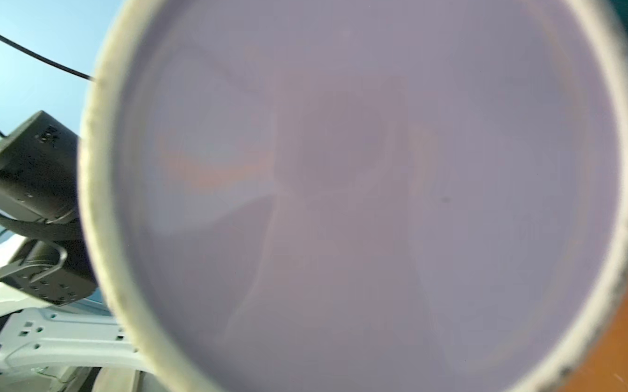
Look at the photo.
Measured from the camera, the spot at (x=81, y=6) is 52 cm away.
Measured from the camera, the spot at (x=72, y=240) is 25 cm away.
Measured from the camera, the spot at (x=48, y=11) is 51 cm away.
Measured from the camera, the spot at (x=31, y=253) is 27 cm away.
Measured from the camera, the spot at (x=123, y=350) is 42 cm away.
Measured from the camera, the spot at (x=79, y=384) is 44 cm away.
